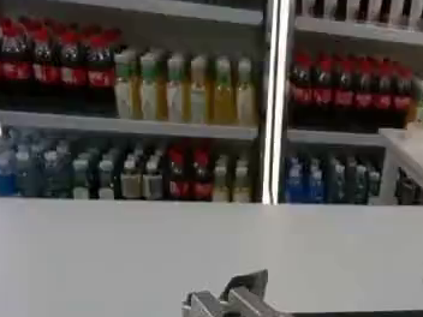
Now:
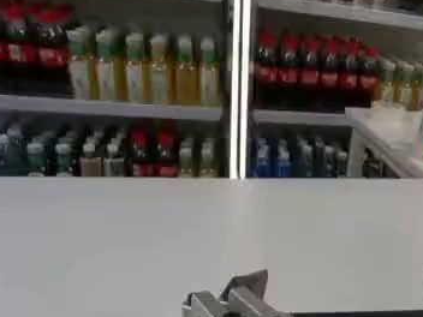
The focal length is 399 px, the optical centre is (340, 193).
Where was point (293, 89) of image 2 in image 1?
[328, 109]
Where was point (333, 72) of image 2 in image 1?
[367, 93]
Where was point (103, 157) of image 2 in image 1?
[143, 174]
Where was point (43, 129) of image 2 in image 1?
[89, 146]
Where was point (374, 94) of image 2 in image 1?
[408, 114]
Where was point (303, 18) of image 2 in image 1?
[338, 40]
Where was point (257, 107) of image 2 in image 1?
[292, 126]
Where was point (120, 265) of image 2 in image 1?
[159, 295]
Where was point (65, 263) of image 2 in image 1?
[106, 291]
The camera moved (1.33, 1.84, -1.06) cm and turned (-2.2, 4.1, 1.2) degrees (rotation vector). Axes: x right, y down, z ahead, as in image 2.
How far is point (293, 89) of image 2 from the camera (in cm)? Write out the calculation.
In image 1: (328, 109)
Lens distortion: small
With the camera's turn undone = (328, 109) rotated by (2.2, -4.1, -1.2) degrees = (297, 93)
Shift in x = 297 − 293 = 4 px, too small to triangulate
Estimated depth ≈ 135.9 cm
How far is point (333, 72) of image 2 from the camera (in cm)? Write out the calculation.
In image 1: (367, 93)
Lens distortion: small
With the camera's turn undone = (367, 93) rotated by (2.2, -4.1, -1.2) degrees = (336, 77)
Shift in y = 77 − 72 = 5 px, too small to triangulate
Estimated depth ≈ 136.4 cm
